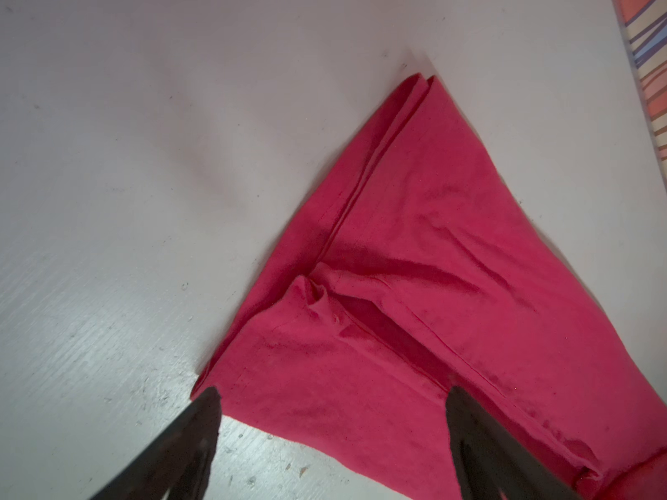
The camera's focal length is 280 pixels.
Quick one: lateral offset from the jaws to the fabric located at (412,294)? (in centimetres) No need to be exact. Answer: Right: 6 cm.
In gripper-forward terms, how far away is the fabric located at (412,294) from the tips? (in centimetres) No need to be exact. Answer: 9 cm.
